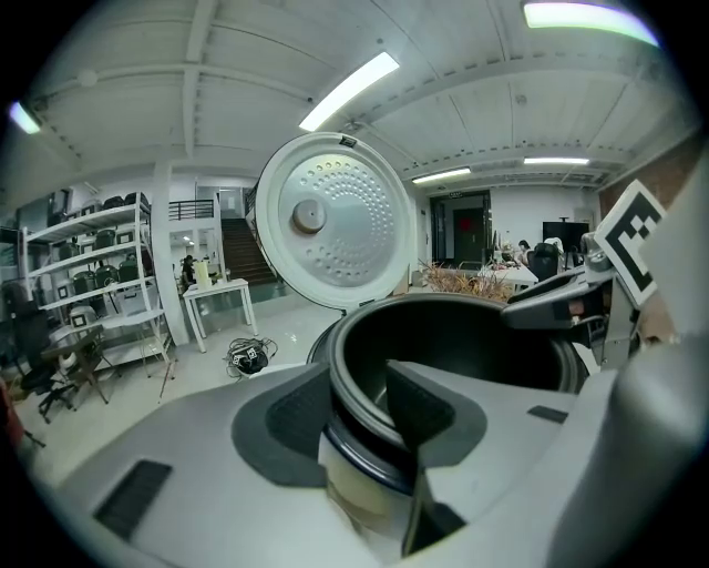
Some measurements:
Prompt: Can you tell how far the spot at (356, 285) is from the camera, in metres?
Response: Close to 0.250 metres.

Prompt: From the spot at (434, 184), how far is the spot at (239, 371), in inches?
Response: Around 200.7 inches.

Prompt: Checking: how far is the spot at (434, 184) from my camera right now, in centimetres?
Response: It's about 370.4 centimetres away.

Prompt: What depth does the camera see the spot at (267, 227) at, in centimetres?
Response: Maybe 16.4 centimetres.

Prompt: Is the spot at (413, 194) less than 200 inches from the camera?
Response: Yes

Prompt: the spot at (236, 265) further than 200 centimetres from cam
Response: Yes

